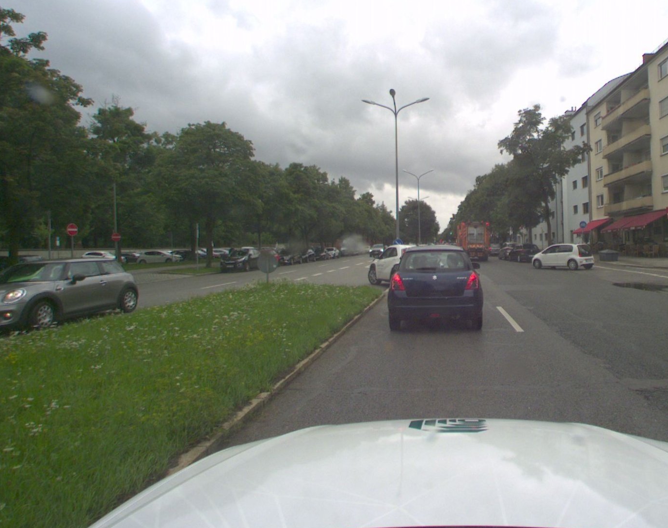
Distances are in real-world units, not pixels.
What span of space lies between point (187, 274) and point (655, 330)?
30.4 m

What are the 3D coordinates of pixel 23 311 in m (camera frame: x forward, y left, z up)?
(10.66, 5.71, -0.85)

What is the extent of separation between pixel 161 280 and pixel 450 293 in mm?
24654

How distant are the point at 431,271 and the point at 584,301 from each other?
566 centimetres

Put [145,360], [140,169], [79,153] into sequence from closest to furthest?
[145,360] → [79,153] → [140,169]

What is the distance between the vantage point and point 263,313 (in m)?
9.08

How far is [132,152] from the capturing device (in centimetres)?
4723

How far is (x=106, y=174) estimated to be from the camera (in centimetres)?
2294

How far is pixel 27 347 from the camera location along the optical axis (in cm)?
739

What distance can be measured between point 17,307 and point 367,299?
667 centimetres

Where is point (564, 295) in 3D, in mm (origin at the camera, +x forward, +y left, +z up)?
(12713, -6746, -924)

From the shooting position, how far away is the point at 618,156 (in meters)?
38.7

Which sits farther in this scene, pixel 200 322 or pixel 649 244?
pixel 649 244

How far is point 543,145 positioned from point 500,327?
3093cm

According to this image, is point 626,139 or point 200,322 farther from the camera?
point 626,139

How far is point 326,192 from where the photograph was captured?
202ft

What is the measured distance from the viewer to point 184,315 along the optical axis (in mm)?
9686

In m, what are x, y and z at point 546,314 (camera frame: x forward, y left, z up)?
(9.20, -4.43, -1.07)

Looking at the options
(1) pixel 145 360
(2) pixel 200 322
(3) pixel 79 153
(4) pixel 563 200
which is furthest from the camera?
(4) pixel 563 200

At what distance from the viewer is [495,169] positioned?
5861cm

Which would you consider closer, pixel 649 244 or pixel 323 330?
pixel 323 330

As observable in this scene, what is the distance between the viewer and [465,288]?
25.4 ft

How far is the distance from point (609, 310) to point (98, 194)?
72.4 ft
